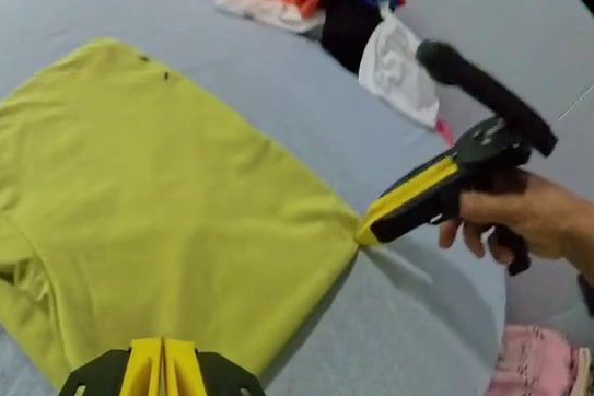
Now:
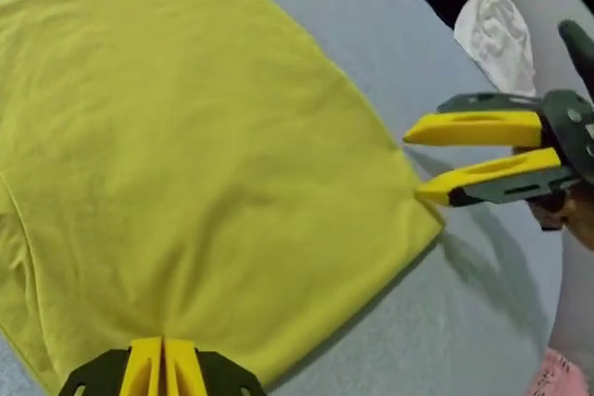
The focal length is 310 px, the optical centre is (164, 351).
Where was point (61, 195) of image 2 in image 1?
[73, 247]
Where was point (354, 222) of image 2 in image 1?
[296, 242]
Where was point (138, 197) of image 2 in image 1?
[132, 244]
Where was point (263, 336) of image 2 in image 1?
[244, 335]
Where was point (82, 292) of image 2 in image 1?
[98, 317]
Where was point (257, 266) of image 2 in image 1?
[229, 283]
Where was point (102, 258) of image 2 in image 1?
[111, 290]
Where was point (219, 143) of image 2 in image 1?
[185, 201]
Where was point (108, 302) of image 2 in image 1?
[120, 323]
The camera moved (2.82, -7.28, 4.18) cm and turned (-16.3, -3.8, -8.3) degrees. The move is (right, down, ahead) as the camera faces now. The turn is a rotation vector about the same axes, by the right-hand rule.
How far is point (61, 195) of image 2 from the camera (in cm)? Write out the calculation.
Match in image 1: (73, 247)
Lens distortion: too large to triangulate
Estimated depth ≈ 21.4 cm
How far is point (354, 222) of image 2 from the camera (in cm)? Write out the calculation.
Match in image 1: (296, 242)
Lens distortion: too large to triangulate
Estimated depth ≈ 22.9 cm
